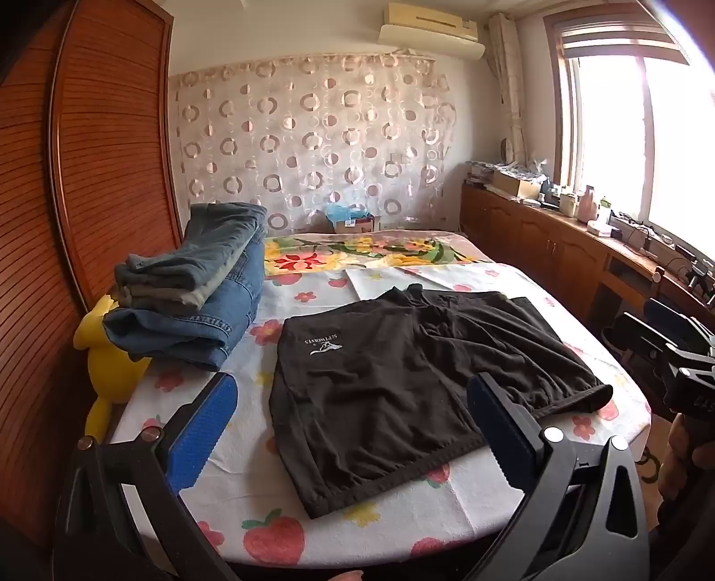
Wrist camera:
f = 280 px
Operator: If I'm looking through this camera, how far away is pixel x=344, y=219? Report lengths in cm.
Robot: 205.3
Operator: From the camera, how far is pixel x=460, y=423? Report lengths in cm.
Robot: 23.3
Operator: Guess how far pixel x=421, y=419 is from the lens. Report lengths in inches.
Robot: 9.6
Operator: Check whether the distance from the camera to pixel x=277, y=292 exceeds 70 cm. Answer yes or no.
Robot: no
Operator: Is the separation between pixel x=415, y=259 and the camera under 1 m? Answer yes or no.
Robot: no
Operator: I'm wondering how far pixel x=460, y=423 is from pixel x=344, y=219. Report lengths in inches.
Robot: 77.7
